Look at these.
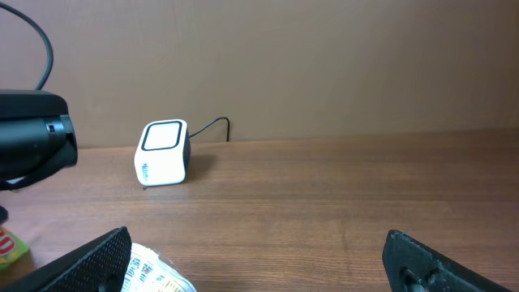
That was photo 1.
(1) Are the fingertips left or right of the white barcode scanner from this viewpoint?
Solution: right
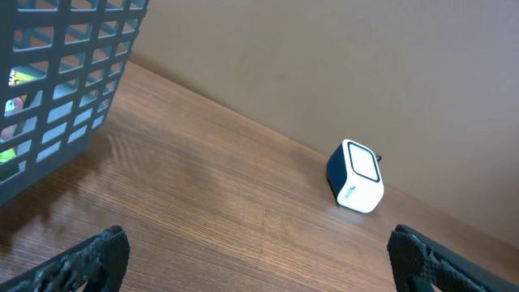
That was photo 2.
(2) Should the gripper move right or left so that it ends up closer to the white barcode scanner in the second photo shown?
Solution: right
